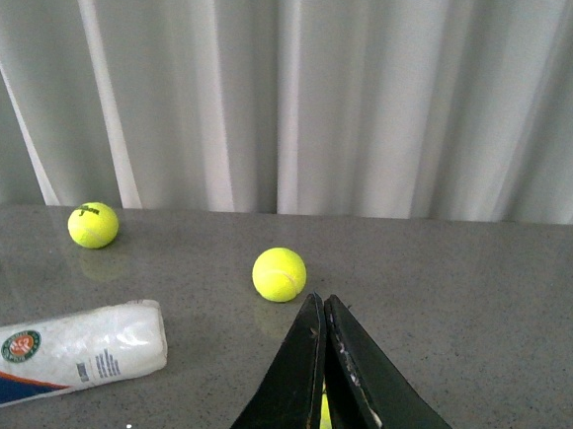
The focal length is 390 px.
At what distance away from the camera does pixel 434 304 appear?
1.681 feet

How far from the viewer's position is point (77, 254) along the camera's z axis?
58.9 centimetres

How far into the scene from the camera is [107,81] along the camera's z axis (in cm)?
57.8

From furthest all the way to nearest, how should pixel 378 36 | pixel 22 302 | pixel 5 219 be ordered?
pixel 5 219 → pixel 378 36 → pixel 22 302

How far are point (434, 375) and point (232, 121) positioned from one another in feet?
1.46

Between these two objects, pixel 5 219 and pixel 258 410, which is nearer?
pixel 258 410

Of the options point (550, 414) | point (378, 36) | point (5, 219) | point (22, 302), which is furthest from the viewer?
point (5, 219)

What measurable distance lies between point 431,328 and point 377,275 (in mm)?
112

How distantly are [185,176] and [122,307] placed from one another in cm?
36.3

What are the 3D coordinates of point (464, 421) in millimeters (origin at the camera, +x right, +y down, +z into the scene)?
(168, 196, 370)

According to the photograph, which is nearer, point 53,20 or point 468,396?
point 468,396

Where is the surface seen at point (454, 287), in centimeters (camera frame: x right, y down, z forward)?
(23.3, 10.1, 54.4)

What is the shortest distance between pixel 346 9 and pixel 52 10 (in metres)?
0.43

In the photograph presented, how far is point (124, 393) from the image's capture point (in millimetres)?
383

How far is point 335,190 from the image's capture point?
70.5 cm

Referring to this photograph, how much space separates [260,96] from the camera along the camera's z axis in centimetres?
62.3

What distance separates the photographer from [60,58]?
1.993ft

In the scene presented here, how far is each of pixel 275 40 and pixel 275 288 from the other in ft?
1.17

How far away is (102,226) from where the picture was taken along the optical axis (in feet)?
1.89

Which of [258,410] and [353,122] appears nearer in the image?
[258,410]

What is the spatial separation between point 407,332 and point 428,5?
1.399ft

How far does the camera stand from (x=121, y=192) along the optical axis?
2.312 ft

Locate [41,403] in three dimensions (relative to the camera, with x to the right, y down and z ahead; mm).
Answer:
(-237, 184, 373)
